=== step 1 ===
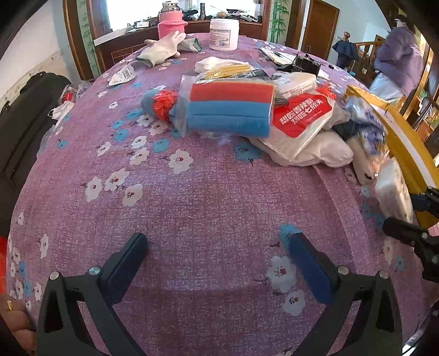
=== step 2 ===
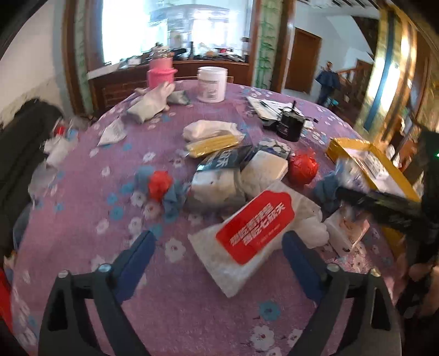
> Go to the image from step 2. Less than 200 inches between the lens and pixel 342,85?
yes
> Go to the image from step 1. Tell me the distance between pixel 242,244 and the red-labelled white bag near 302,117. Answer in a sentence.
Pixel 242,244 and the red-labelled white bag near 302,117 sit about 5.1 inches from each other.
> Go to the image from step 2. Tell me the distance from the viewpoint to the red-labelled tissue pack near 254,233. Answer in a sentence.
The range from the camera to the red-labelled tissue pack near 254,233 is 5.7 inches.
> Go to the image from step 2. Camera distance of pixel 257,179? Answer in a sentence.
Pixel 257,179 lies at roughly 8.0 inches from the camera.
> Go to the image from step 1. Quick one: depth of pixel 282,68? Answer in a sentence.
Pixel 282,68 lies at roughly 11.6 inches from the camera.
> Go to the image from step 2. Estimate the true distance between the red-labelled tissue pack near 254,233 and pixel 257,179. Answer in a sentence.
From the red-labelled tissue pack near 254,233 to pixel 257,179 it is 3.1 inches.
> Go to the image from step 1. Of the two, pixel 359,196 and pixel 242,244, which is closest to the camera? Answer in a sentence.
Of pixel 359,196 and pixel 242,244, the shallower in depth is pixel 242,244.
